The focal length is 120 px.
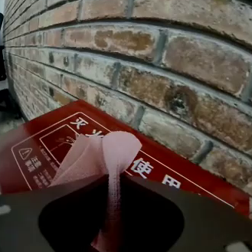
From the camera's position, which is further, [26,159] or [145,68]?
[145,68]

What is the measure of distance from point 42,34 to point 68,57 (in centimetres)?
18.3

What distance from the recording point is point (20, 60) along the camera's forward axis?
0.445 metres

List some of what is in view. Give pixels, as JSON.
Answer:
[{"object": "cloth", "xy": [104, 157]}]

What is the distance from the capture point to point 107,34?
0.522ft

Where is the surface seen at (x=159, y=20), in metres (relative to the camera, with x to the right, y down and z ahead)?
(0.047, -0.135, 0.114)

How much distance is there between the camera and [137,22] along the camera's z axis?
12.9cm

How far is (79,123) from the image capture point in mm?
174

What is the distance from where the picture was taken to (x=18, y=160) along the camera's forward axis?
0.344ft

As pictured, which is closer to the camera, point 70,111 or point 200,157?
point 200,157

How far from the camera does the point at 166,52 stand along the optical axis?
0.131m

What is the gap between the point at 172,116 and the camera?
16.4 centimetres

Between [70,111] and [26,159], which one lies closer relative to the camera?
[26,159]

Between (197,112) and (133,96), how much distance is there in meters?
0.098

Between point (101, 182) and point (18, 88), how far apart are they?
106.5 centimetres

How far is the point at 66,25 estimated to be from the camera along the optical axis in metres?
0.191

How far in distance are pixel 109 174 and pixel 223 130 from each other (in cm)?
15.1

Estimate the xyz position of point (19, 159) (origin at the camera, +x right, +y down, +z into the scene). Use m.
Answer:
(-0.128, 0.043, 0.106)
